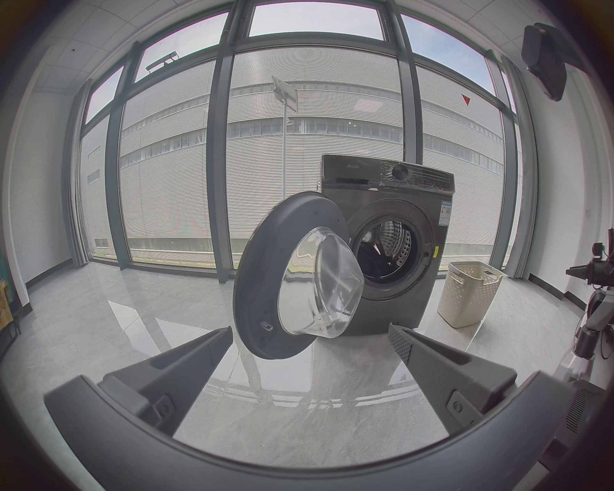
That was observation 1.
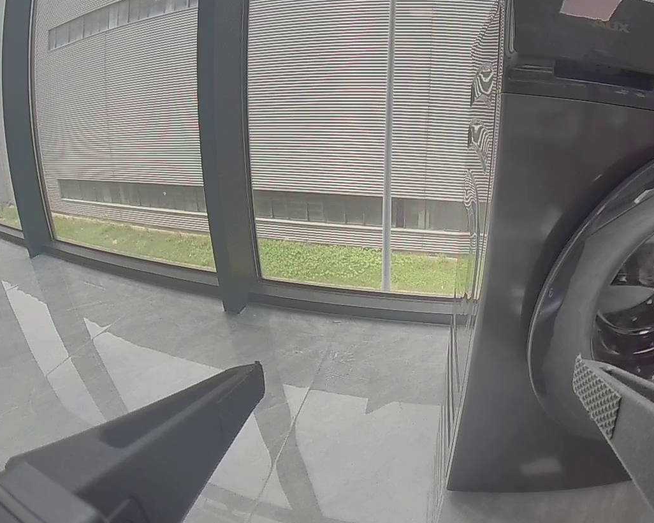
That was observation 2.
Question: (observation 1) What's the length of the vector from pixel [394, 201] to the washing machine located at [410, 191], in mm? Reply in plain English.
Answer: Best guess: 78 mm.

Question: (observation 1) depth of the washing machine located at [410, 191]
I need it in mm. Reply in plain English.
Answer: I'd estimate 557 mm.

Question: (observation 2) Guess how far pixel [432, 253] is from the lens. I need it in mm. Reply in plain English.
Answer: Looks like 1058 mm.

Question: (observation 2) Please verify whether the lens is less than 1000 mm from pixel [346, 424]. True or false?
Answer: True.

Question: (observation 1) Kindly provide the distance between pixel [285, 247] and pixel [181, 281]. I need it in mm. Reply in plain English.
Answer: Approximately 1453 mm.

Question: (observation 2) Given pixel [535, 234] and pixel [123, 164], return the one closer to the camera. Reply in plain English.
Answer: The nearer one is pixel [535, 234].

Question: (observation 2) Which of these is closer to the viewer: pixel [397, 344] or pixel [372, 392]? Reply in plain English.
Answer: Looks like pixel [372, 392].

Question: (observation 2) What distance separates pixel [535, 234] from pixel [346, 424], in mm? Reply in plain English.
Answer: I'd say 648 mm.

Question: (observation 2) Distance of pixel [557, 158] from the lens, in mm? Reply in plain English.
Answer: I'd say 268 mm.

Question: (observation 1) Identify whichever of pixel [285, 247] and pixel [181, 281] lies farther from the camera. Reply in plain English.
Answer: Pixel [181, 281] is further.

